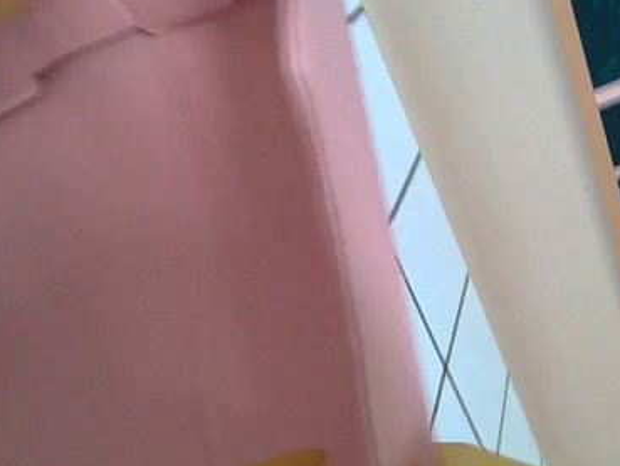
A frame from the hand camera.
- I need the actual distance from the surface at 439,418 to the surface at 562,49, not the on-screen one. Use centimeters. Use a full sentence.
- The surface at 562,49 lies at a distance from the surface at 439,418 of about 23.8 centimetres.
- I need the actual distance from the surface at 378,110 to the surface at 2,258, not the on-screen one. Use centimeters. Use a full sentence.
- The surface at 2,258 lies at a distance from the surface at 378,110 of about 27.3 centimetres.
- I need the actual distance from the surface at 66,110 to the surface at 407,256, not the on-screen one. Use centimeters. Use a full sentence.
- The surface at 407,256 lies at a distance from the surface at 66,110 of about 26.1 centimetres.
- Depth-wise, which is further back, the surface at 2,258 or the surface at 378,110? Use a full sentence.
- Given the surface at 2,258 and the surface at 378,110, the farther one from the lens is the surface at 378,110.
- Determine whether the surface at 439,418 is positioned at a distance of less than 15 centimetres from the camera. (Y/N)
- N
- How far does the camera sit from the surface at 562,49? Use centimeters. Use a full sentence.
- Relative to the camera, the surface at 562,49 sits at a depth of 40.3 centimetres.
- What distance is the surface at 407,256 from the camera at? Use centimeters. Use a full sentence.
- The distance between the camera and the surface at 407,256 comes out to 38.1 centimetres.
